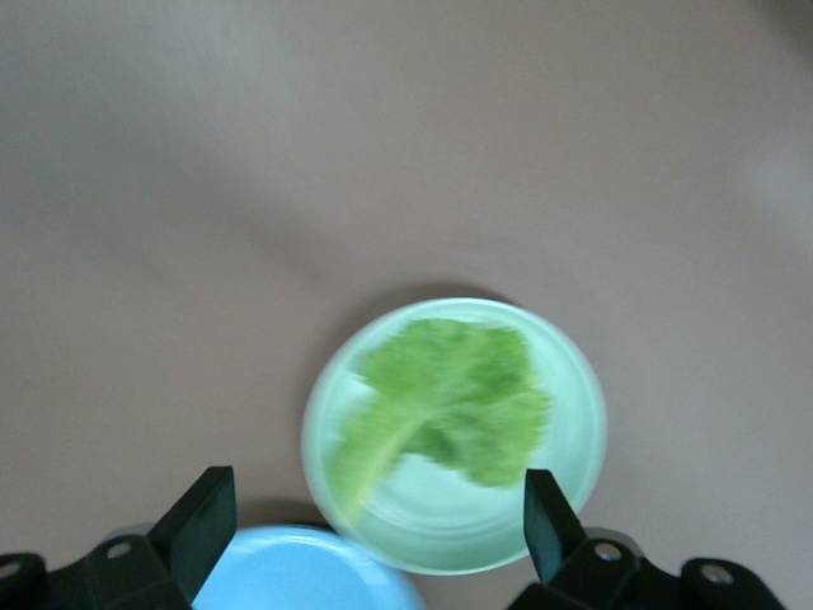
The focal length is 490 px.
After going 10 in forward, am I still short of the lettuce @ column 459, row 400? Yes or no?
no

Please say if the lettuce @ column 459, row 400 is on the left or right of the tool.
right

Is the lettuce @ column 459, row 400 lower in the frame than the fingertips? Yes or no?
no

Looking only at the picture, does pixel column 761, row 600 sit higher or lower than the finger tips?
lower

